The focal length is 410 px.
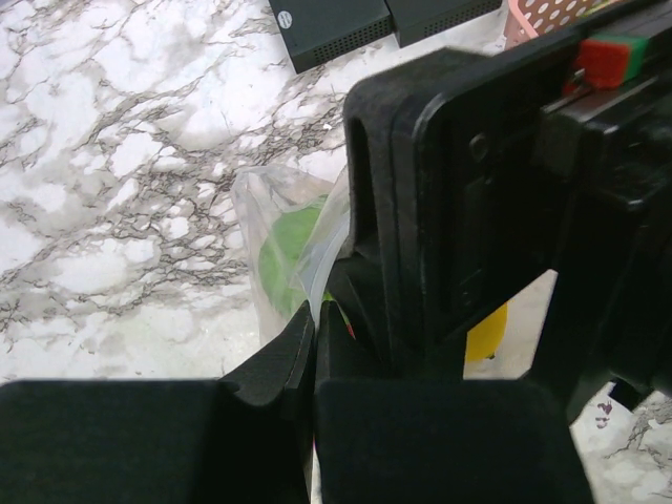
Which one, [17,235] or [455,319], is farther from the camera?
[17,235]

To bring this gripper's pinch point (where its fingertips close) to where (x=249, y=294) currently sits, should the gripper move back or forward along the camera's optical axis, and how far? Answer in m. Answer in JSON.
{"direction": "forward", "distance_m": 0.223}

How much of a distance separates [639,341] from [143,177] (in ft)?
1.416

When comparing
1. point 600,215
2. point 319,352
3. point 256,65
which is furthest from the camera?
point 256,65

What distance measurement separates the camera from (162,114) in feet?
1.382

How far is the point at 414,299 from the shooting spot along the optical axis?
2.82 inches

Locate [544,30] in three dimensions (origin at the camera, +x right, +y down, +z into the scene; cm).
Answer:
(17.4, -19.2, 34.5)

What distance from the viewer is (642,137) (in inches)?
2.15

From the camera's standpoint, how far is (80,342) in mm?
392

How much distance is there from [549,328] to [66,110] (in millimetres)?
524

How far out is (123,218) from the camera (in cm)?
40.8

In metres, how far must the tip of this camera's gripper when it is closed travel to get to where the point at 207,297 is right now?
0.257

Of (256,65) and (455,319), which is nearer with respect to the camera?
(455,319)

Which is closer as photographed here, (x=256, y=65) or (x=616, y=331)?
(x=616, y=331)

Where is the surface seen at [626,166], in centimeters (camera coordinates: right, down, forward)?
(4.0, -1.3, 5.7)

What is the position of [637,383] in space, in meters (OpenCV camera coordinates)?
(0.061, 0.026, 0.083)

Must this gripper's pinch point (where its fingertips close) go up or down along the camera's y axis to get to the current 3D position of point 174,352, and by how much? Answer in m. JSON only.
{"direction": "down", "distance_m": 0.068}

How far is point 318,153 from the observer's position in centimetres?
38.5

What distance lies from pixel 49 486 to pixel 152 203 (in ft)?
1.369

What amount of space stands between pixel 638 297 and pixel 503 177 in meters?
0.036

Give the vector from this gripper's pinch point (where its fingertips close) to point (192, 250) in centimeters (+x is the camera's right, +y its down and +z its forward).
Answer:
(-13.2, -2.5, 24.0)

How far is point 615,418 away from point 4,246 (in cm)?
58.8

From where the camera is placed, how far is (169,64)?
431 millimetres

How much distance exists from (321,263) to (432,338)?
7.8 cm

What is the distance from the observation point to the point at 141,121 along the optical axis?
0.424m

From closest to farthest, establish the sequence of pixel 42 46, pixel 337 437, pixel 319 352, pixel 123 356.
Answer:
pixel 337 437 → pixel 319 352 → pixel 123 356 → pixel 42 46

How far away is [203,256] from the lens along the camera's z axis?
0.386m
